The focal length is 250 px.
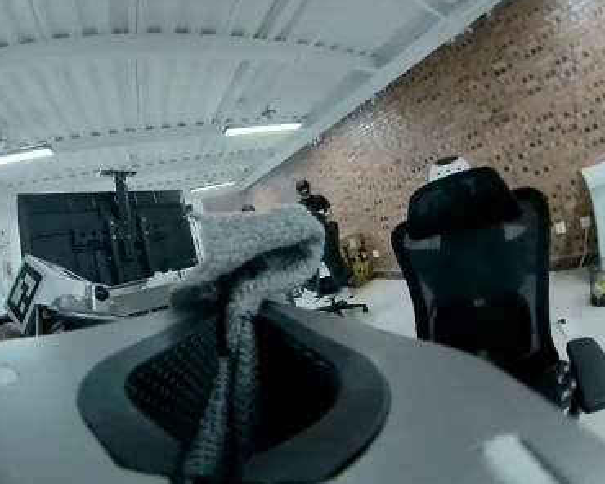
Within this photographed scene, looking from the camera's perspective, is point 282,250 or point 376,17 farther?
point 376,17

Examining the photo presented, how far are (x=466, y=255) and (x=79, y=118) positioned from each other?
3.42m

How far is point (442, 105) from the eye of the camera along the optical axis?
2.35 m

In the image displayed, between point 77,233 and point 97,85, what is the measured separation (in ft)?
5.28

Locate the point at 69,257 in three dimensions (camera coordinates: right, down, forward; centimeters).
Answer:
(-128.0, 17.0, 104.2)

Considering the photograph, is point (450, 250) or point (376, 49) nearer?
point (450, 250)

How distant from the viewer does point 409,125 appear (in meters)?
2.73

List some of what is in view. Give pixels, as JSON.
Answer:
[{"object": "chair", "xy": [484, 259]}, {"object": "grey knitted cloth", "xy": [247, 259]}]

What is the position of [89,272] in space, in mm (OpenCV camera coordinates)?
(-1195, 247, 1128)

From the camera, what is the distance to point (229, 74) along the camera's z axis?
2137mm

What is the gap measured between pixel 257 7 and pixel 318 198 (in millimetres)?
2289

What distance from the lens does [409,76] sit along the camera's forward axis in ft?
8.13

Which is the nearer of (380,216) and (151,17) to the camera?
(151,17)

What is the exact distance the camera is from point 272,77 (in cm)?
247.4

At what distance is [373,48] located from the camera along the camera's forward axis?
2504mm

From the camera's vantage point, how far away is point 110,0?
0.78m

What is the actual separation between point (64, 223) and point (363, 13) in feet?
10.12

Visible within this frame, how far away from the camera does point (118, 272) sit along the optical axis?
122.6 centimetres
